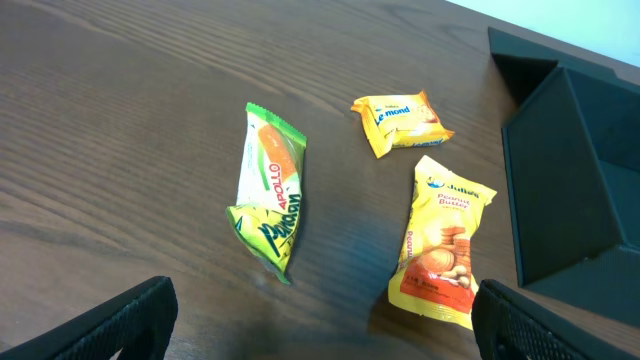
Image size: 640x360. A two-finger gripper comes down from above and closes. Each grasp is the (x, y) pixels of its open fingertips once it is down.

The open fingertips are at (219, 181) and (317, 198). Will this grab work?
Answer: Yes

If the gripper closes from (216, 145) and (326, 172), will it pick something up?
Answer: Yes

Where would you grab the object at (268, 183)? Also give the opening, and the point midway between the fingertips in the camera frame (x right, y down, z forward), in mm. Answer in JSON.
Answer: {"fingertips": [[223, 183], [311, 196]], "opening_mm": 63, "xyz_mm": [-39, 7, 233]}

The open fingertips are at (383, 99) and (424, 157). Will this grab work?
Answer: Yes

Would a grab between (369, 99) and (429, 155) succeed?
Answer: Yes

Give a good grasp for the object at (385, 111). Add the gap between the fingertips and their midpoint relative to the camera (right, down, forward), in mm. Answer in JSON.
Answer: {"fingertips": [[358, 96], [417, 158]], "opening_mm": 86, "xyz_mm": [59, -51, 302]}

